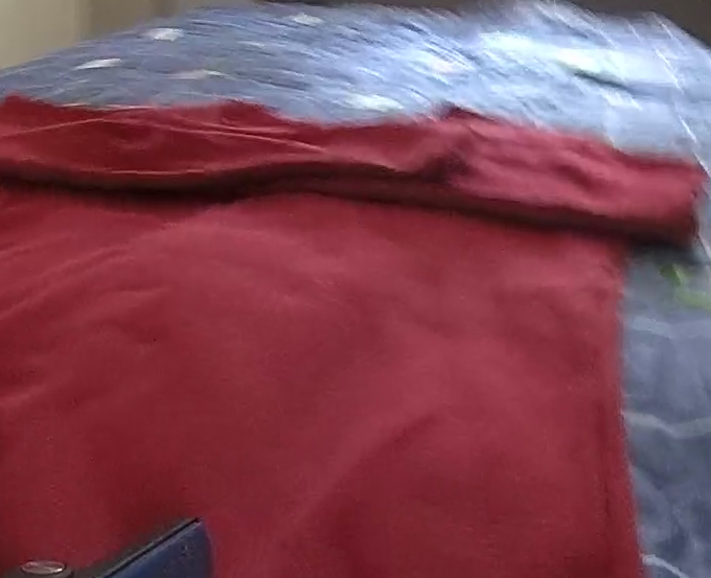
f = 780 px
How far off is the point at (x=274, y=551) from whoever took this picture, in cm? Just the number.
15.4
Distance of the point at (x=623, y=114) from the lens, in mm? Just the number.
659
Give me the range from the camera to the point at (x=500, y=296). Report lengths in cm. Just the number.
29.1
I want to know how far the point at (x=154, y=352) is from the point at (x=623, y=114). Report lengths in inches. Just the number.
21.6
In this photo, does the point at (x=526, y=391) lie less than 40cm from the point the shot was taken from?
Yes.
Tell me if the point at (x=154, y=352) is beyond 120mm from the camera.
Yes.
